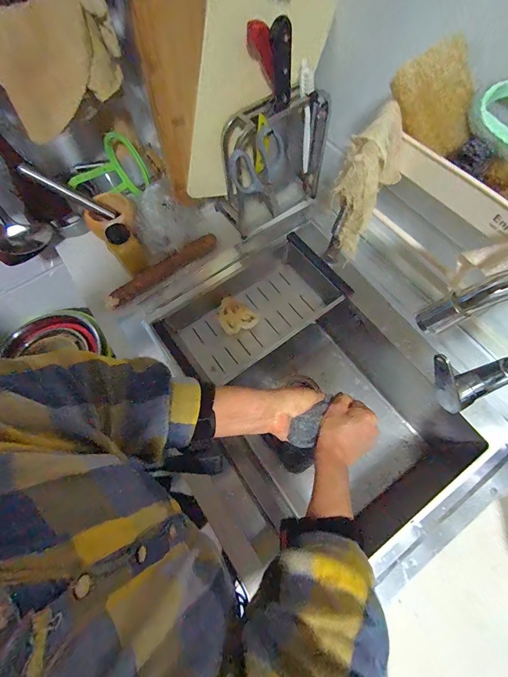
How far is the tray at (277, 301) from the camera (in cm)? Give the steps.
Endpoints: (176, 363), (325, 263)
Actual size ≈ 39.8 cm
Size in pixels = √((325 - 176)² + (363 - 263)²) = 179 px
Focal length ≈ 310 px
Distance = focal length · actual size / size in pixels = 310 · 39.8 / 179 = 68.9 cm
